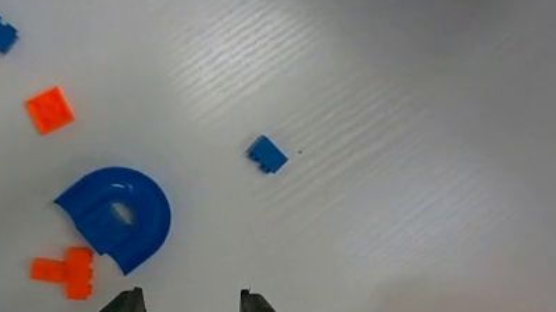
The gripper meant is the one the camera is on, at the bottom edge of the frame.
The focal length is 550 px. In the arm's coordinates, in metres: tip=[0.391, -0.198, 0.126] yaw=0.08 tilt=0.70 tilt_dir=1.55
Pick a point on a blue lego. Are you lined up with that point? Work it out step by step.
Blue lego: at (133, 239)
Going straight down, the gripper lands at: (178, 232)
Offset right in the picture ≈ -0.021 m
Offset up in the picture ≈ -0.001 m
Picture right, in the arm's axes = (cos(yaw), sin(yaw)) = (cos(0.08), sin(0.08)) = (0.997, 0.080)
Picture up, in the arm's axes = (-sin(yaw), cos(yaw)) = (-0.080, 0.997)
Move = offset right * picture right + offset up * picture up = -0.021 * (0.997, 0.080) + (-0.001) * (-0.080, 0.997) = (-0.021, -0.003) m
New position = tip + move = (0.391, -0.198) + (-0.021, -0.003) = (0.370, -0.201) m
Length of the move = sqrt((-0.021)^2 + (-0.003)^2) = 0.021 m
Lined up (within 0.02 m)? 0.021 >= 0.02, so no
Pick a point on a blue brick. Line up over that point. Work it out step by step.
Blue brick: at (263, 152)
Going straight down, the gripper lands at: (178, 232)
Offset right in the picture ≈ 0.039 m
Offset up in the picture ≈ 0.037 m
Picture right, in the arm's axes = (cos(yaw), sin(yaw)) = (cos(0.08), sin(0.08)) = (0.997, 0.080)
Picture up, in the arm's axes = (-sin(yaw), cos(yaw)) = (-0.080, 0.997)
Move = offset right * picture right + offset up * picture up = 0.039 * (0.997, 0.080) + 0.037 * (-0.080, 0.997) = (0.036, 0.040) m
New position = tip + move = (0.391, -0.198) + (0.036, 0.040) = (0.427, -0.158) m
Length of the move = sqrt(0.036^2 + 0.040^2) = 0.054 m
Lined up to begin with (within 0.02 m)? 0.054 >= 0.02, so no
